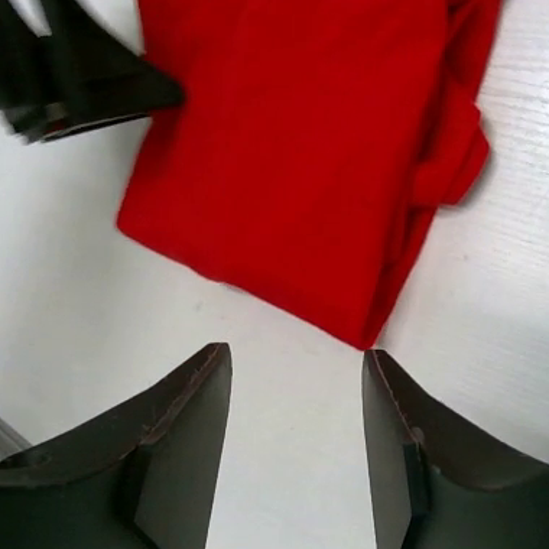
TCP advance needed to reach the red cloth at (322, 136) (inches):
7.7
